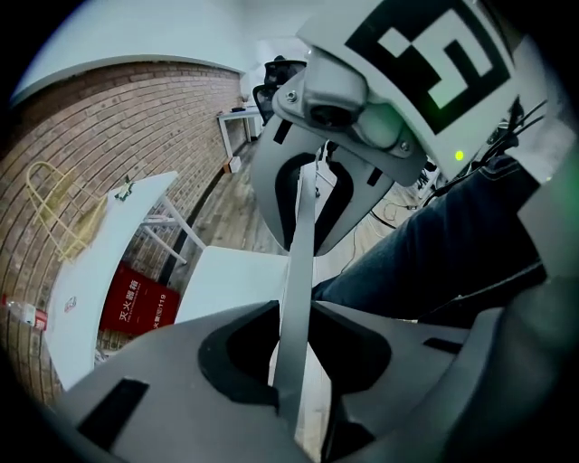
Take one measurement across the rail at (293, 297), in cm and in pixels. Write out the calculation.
Real size ≈ 1.8 cm
Edges: (283, 297), (311, 299)
Apparent size = sqrt((311 - 283)^2 + (299 - 297)^2) = 28 px
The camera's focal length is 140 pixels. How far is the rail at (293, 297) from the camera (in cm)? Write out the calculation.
Distance from the camera = focal length * real size / apparent size = 140 * 1.8 / 28 = 9.0 cm
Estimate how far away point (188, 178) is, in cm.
109.4
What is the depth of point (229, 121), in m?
1.614
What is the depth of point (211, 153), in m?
1.391
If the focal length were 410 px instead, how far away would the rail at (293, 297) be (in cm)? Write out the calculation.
Distance from the camera = focal length * real size / apparent size = 410 * 1.8 / 28 = 26.4 cm
